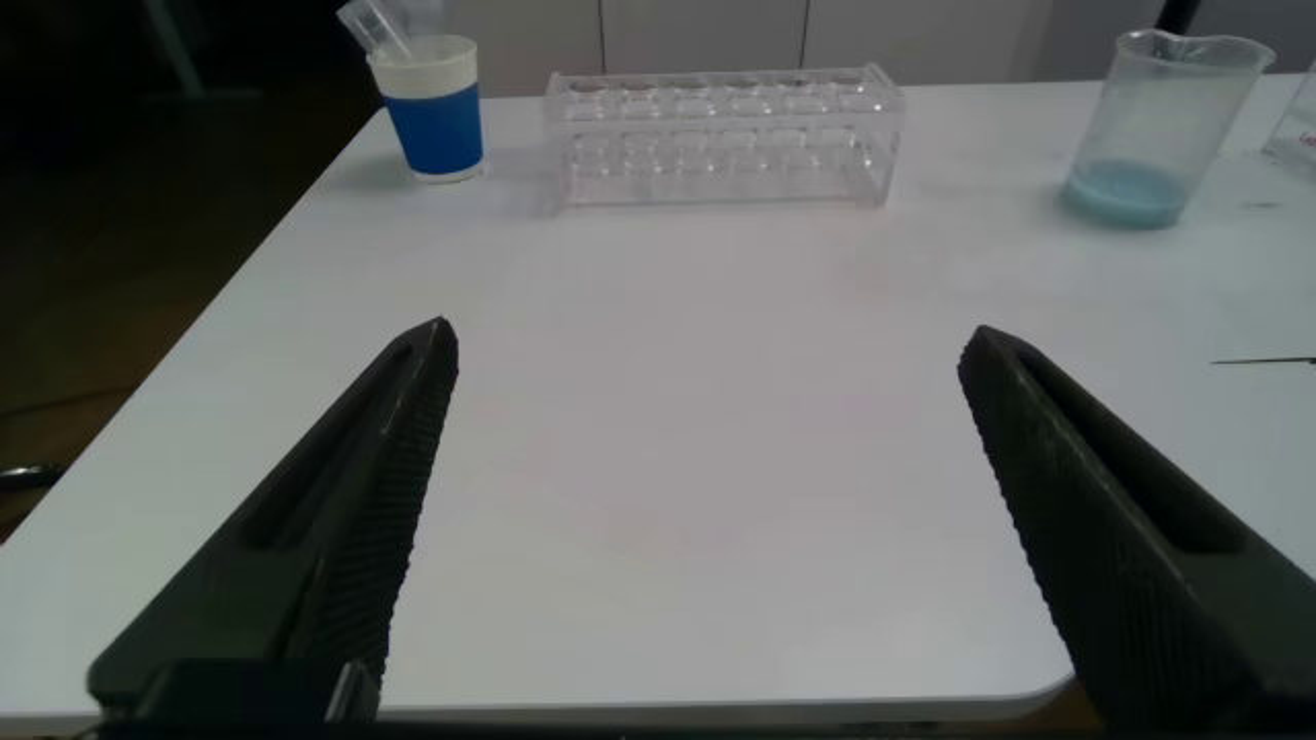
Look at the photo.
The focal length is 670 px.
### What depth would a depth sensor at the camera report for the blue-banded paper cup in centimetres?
46.4 cm

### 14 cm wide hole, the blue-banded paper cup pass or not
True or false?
true

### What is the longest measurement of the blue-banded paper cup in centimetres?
10.5 cm

